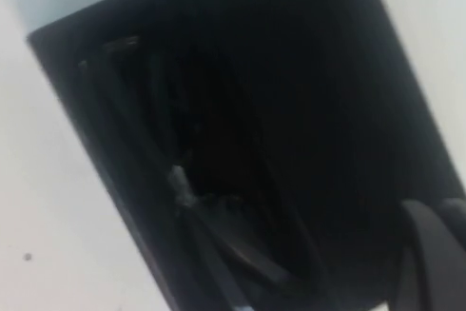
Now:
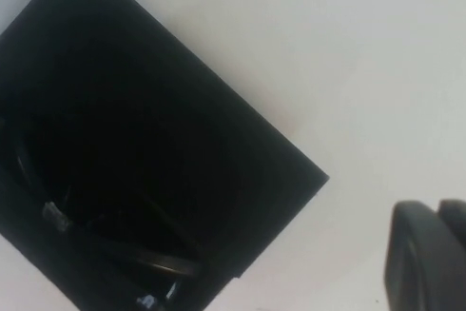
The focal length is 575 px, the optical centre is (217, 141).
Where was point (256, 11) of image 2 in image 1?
[450, 12]
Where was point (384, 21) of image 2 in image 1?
out of view
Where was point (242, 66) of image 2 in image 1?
[417, 69]
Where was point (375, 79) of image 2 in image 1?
out of view
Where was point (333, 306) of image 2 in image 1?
out of view
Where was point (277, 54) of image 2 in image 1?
[456, 70]
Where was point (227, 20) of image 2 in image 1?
[418, 10]
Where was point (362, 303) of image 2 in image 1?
out of view
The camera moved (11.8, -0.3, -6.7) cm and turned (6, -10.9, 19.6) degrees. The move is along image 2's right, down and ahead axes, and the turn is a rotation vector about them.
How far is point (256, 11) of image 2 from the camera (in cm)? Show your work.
In image 1: (450, 12)
Lens distortion: small
Corrected for the turn = (450, 12) rotated by (-6, 10.9, -19.6) degrees = (526, -30)
Shift in x = 526 - 256 = 270 px
Pixels from centre = 526 - 217 = 309 px
Depth = (focal length * move right - pixels from centre * move ahead) / shift = (575 * 11.8 - 309 * (-6.7)) / 270 = (6785 - (-2070.3)) / 270 = 8855.3 / 270 = 32.8 cm
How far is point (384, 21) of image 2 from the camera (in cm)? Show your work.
In image 1: out of view, so can't triangulate
Depth ~ 32.2 cm
